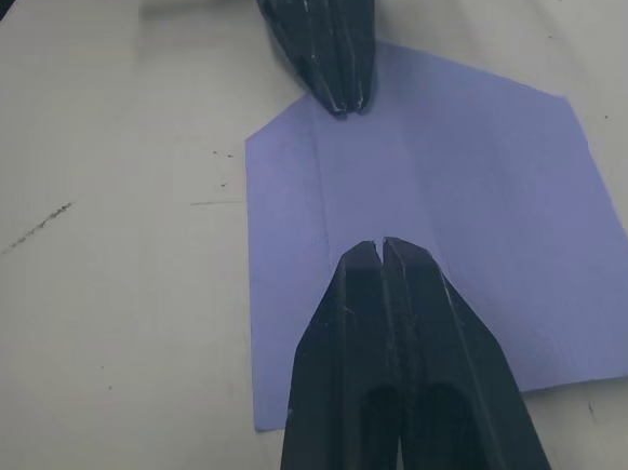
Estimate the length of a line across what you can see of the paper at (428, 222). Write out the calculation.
Physical size ≈ 9.8 cm
Endpoints: (250, 249), (608, 195)
Apparent size = sqrt((608 - 250)^2 + (249 - 195)^2) = 362 px
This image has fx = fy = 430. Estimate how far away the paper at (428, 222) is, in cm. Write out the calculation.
Depth = focal length * physical size / apparent size = 430 * 9.8 / 362 = 11.6 cm
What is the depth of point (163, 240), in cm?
10.9
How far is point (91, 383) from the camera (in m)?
0.092
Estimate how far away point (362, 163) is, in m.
0.116
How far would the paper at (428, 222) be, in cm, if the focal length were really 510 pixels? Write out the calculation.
Depth = focal length * physical size / apparent size = 510 * 9.8 / 362 = 13.8 cm
